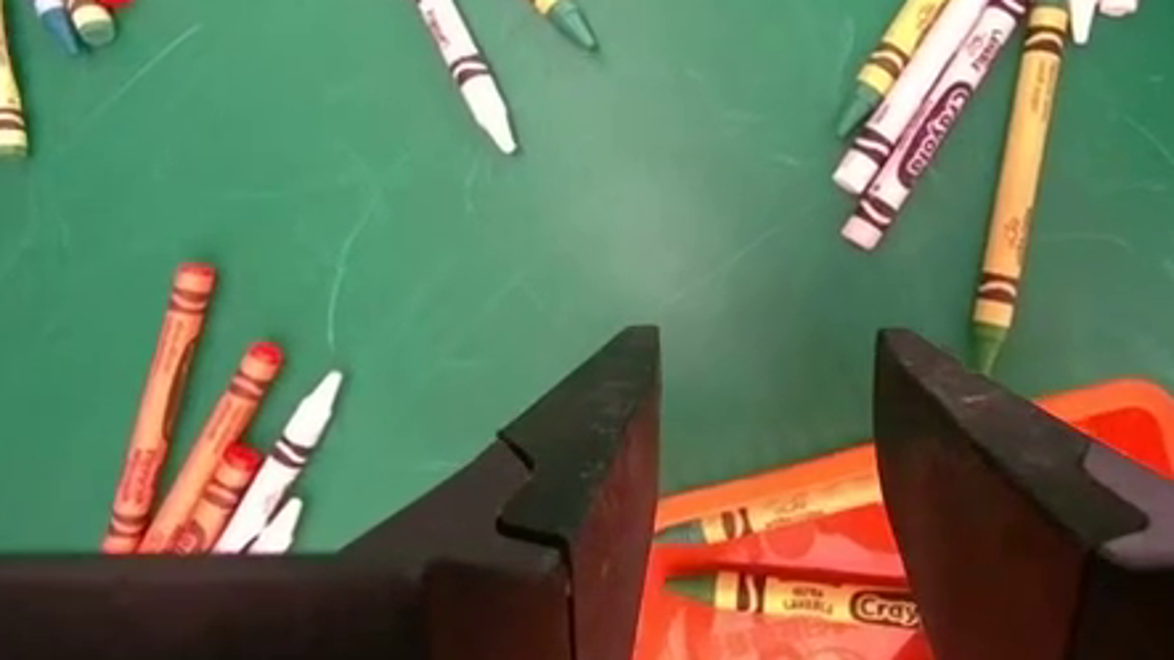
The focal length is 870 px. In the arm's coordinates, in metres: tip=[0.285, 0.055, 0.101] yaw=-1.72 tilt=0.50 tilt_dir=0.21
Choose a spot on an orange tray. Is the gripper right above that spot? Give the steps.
Orange tray: at (1143, 422)
Where the gripper would land: (826, 350)
Offset right in the picture: about 0.057 m
Offset up in the picture: about -0.011 m
Picture right, in the arm's axes = (cos(yaw), sin(yaw)) = (cos(-1.72), sin(-1.72)) = (-0.149, -0.989)
Picture up, in the arm's axes = (-sin(yaw), cos(yaw)) = (0.989, -0.149)
Move = offset right * picture right + offset up * picture up = 0.057 * (-0.149, -0.989) + (-0.011) * (0.989, -0.149) = (-0.019, -0.055) m
Target = tip + move = (0.285, 0.055) + (-0.019, -0.055) = (0.266, 0.000) m
Length of the move = sqrt((-0.019)^2 + (-0.055)^2) = 0.058 m
Lined up (within 0.02 m)? 0.058 >= 0.02, so no
